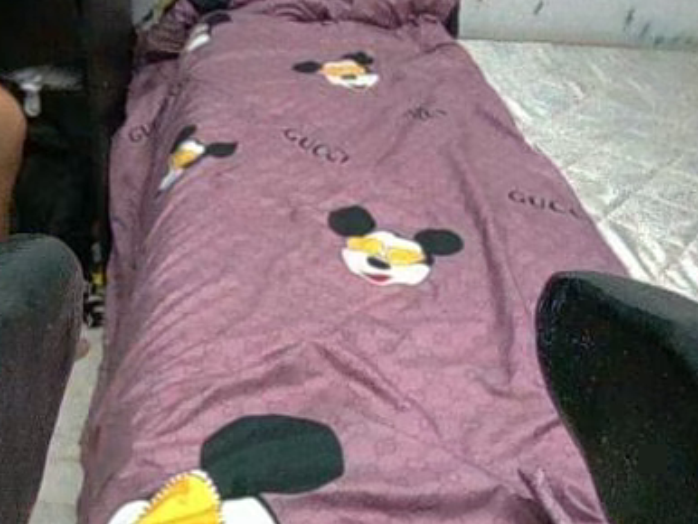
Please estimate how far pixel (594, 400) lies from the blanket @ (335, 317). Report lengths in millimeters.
569 mm
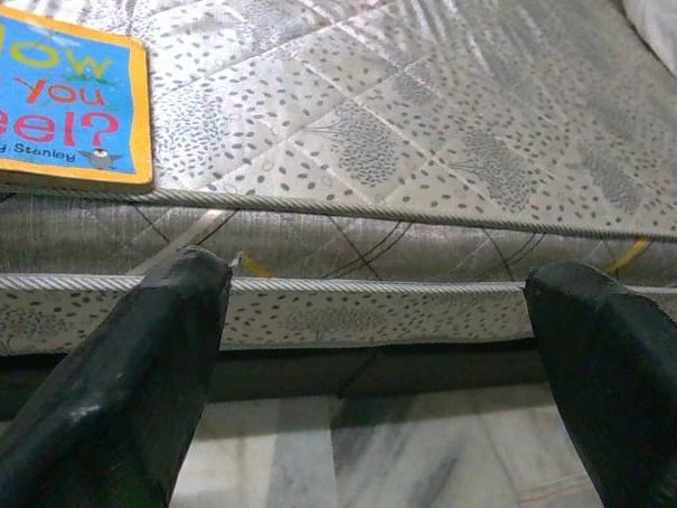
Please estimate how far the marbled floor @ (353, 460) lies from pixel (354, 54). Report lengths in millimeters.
558 mm
